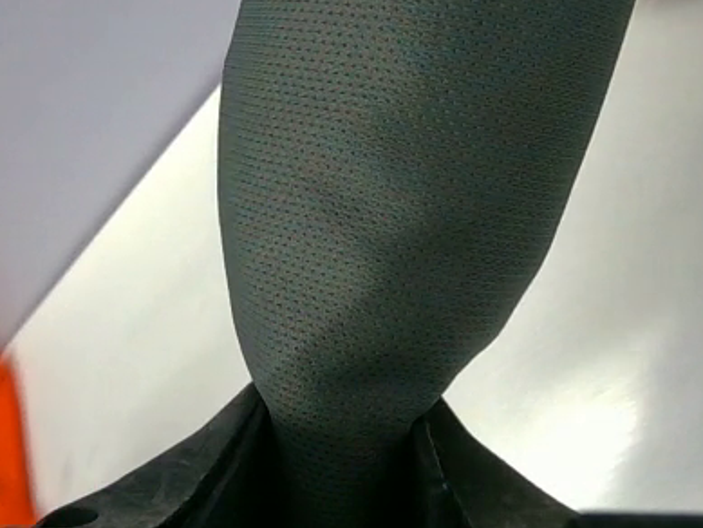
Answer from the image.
Let me know the depth of the grey t-shirt seen at <409, 147>. Use mm.
Answer:
The distance between the lens and the grey t-shirt seen at <409, 147> is 96 millimetres.
the depth at the charcoal-grey rolled cotton t-shirt seen at <409, 199>, in mm?
Answer:
From where the picture was taken, the charcoal-grey rolled cotton t-shirt seen at <409, 199> is about 97 millimetres away.
How much distance lies between the grey t-shirt seen at <409, 147> and the charcoal-grey rolled cotton t-shirt seen at <409, 199>, point to point, in mm?
Answer:
The actual distance between the grey t-shirt seen at <409, 147> and the charcoal-grey rolled cotton t-shirt seen at <409, 199> is close to 7 millimetres.
